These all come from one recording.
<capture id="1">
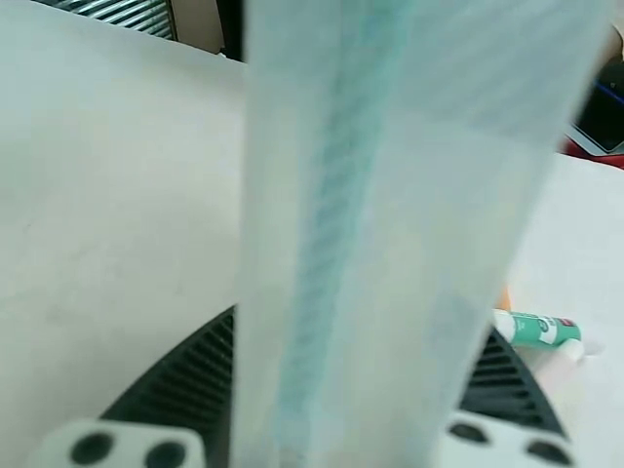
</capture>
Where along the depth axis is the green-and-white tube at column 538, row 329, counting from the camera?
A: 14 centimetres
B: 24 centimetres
B
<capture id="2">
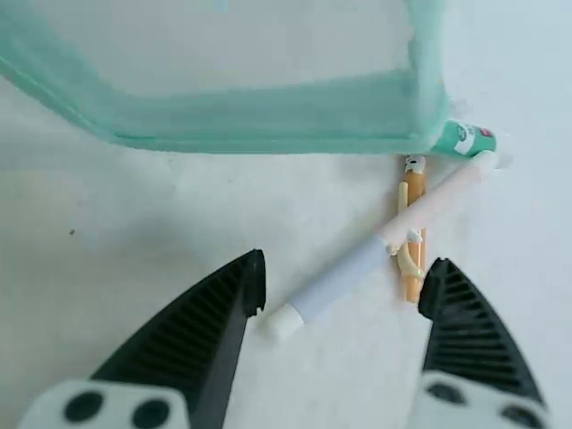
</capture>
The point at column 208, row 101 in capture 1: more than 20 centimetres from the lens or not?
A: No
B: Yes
B
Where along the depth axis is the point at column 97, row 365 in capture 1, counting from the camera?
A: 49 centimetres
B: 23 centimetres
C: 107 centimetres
B
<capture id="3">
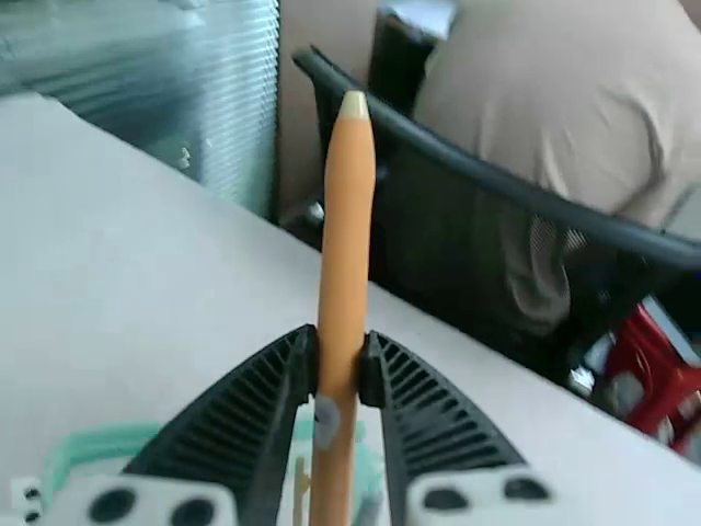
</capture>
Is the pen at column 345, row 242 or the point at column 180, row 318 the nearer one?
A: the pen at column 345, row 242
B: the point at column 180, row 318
A
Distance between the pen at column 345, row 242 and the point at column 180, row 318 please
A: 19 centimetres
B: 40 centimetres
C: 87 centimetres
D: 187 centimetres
B
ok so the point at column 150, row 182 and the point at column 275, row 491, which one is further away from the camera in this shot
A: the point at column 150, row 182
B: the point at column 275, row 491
A
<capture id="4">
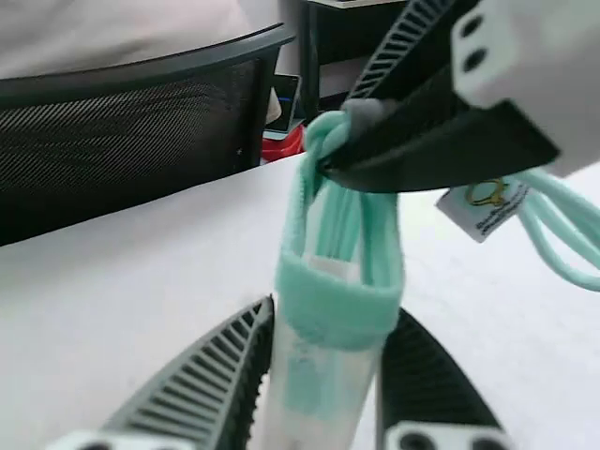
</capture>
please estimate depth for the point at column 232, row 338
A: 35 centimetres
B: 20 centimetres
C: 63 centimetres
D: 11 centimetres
D
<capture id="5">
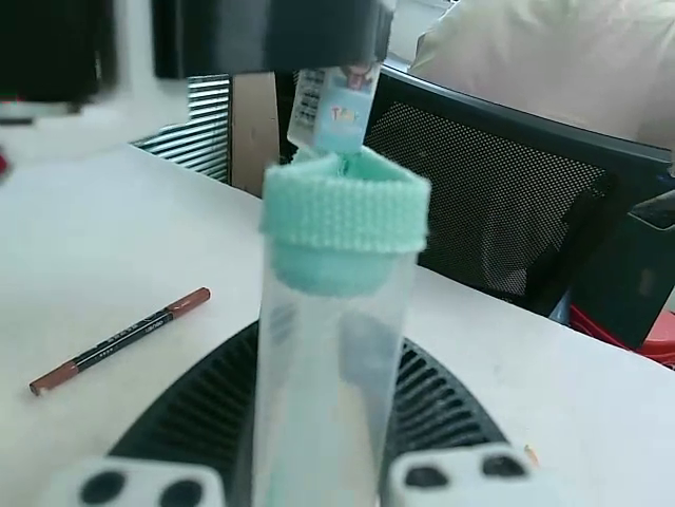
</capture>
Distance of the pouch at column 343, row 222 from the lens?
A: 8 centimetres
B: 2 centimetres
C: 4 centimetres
A
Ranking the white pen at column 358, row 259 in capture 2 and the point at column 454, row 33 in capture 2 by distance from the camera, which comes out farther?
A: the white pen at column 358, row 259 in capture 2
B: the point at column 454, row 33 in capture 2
B
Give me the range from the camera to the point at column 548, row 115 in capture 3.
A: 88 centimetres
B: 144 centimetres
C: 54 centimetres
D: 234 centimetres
C
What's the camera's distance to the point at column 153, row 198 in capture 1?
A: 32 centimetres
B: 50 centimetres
A
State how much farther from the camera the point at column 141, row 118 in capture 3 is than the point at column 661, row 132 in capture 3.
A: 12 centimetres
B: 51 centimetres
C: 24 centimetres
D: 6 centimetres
B
